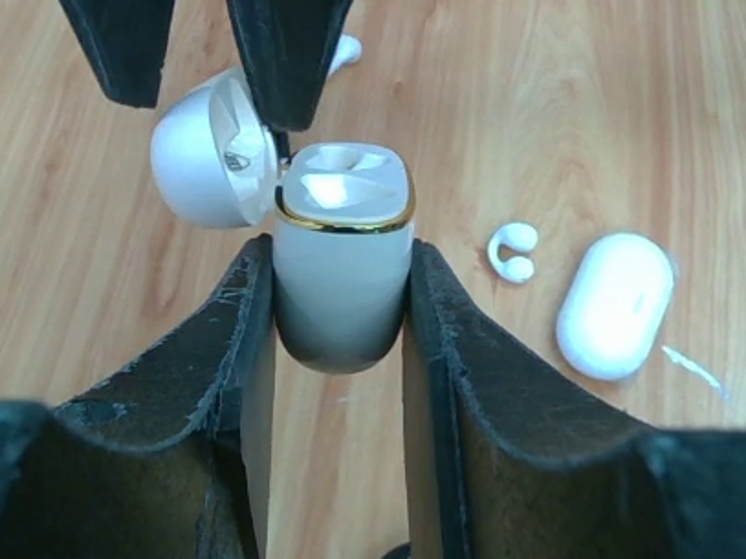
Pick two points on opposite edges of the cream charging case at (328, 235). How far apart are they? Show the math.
Actual size ≈ 5.1 cm
Endpoints: (204, 84), (400, 322)
Size in pixels = sqrt((400 - 204)^2 + (322 - 84)^2) = 308 px
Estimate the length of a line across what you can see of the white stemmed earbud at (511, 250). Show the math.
Actual size ≈ 2.7 cm
Endpoints: (508, 280), (515, 222)
Size in pixels = sqrt((515 - 508)^2 + (280 - 222)^2) = 58 px
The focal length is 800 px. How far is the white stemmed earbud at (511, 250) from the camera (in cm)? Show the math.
Distance from the camera = focal length * actual size / size in pixels = 800 * 2.7 / 58 = 37.2 cm
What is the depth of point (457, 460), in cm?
7.8
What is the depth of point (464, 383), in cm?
8.4
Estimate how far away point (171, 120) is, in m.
0.130
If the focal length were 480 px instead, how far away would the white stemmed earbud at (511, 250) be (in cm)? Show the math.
Distance from the camera = focal length * actual size / size in pixels = 480 * 2.7 / 58 = 22.3 cm
